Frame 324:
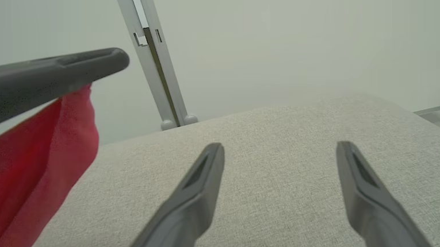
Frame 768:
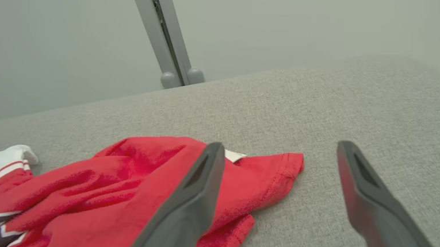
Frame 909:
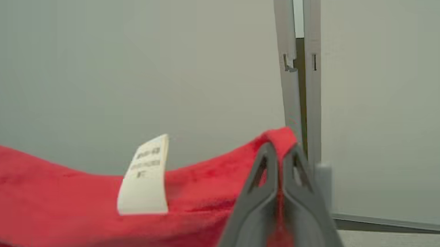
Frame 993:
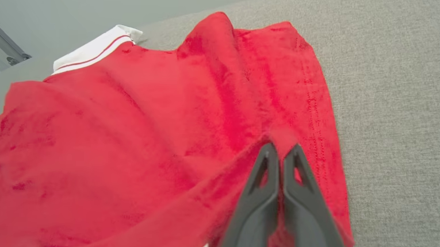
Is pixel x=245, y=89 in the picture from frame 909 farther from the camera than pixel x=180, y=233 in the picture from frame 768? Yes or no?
Yes.
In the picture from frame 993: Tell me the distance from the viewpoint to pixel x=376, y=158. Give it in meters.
Approx. 0.173 m.
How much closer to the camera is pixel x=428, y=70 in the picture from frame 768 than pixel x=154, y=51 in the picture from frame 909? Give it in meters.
0.296 m.
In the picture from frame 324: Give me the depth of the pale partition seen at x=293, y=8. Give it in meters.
Approx. 0.798 m.
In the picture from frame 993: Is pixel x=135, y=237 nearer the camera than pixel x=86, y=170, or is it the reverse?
Pixel x=135, y=237.
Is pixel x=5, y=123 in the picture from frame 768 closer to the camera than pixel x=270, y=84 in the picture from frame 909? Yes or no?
Yes.
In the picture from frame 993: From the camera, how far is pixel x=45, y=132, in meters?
Approx. 0.324 m.
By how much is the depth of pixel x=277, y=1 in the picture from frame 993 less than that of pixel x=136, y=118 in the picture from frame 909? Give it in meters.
0.365 m.
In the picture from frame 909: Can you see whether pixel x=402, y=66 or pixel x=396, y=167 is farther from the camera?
Pixel x=396, y=167.
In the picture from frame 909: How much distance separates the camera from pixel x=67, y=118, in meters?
Approx. 0.811 m.
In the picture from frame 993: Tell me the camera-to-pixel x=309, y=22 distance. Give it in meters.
Approx. 0.304 m.
